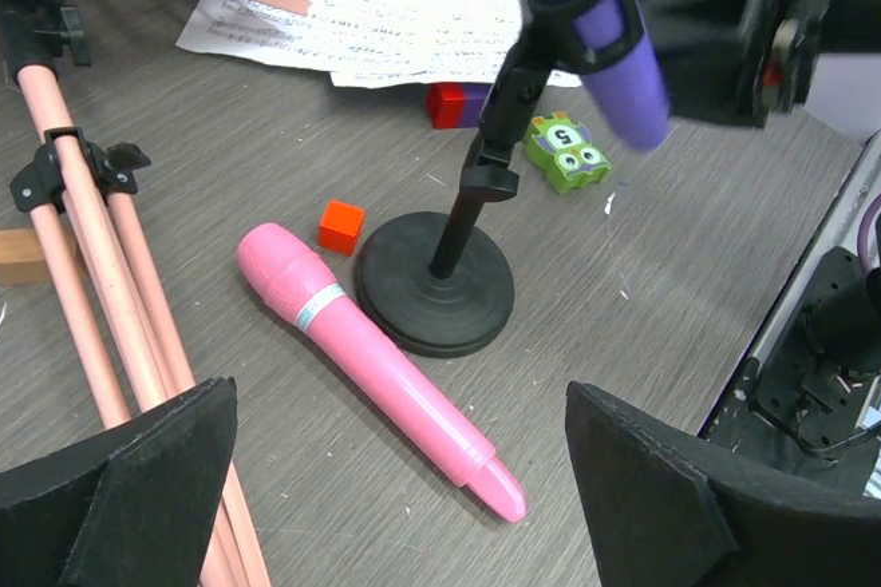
**Question:** What about the pink microphone at (289, 274), within 10 cm of the jaw tips?
**Answer:** no

**Question:** How far are the gripper fingertips from the purple microphone at (624, 87)? Tell me briefly.
**Answer:** The purple microphone at (624, 87) sits 18 cm from the gripper's fingertips.

